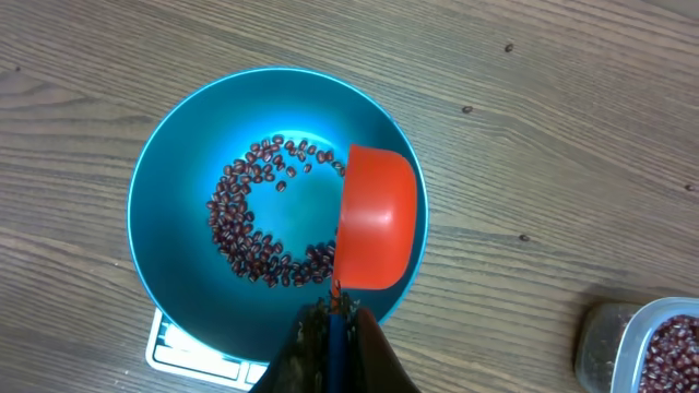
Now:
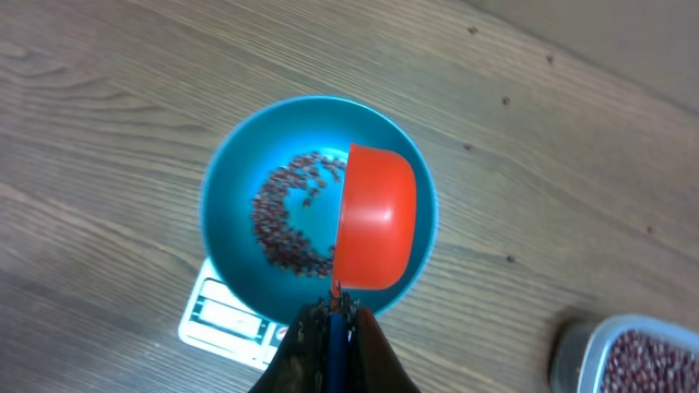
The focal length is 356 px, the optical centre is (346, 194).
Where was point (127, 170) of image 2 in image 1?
[63, 178]
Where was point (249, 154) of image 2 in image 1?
[191, 149]
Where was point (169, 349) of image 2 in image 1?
[141, 376]
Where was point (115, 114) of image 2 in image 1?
[39, 111]
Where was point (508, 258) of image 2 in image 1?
[521, 237]
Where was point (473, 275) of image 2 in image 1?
[481, 260]
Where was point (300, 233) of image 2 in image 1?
[269, 236]
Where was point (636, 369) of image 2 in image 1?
[676, 354]
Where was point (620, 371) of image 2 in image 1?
[659, 359]
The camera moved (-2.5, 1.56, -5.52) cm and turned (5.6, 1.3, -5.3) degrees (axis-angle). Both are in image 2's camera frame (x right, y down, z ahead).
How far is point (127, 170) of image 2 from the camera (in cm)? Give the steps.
Same point in image 1: (63, 178)
Lens distortion: small
Without the rotation = (63, 178) rotated by (-5.6, -1.3, 5.3) degrees = (52, 186)
Disparity in x = 52 - 127 = -75 px
Pixels from centre = 52 - 346 = -294 px
Depth = (focal length * move right - pixels from centre * move ahead) / disparity = (356 * (-2.5) - (-294) * (-5.52)) / (-75) = (-890 - 1622.88) / (-75) = -2512.88 / (-75) = 33.5 cm
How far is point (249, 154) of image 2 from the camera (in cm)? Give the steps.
Same point in image 1: (191, 149)
Lens distortion: small
Without the rotation = (191, 149) rotated by (-5.6, -1.3, 5.3) degrees = (186, 169)
Disparity in x = 186 - 249 = -63 px
Pixels from centre = 186 - 346 = -160 px
Depth = (focal length * move right - pixels from centre * move ahead) / disparity = (356 * (-2.5) - (-160) * (-5.52)) / (-63) = (-890 - 883.2) / (-63) = -1773.2 / (-63) = 28.1 cm
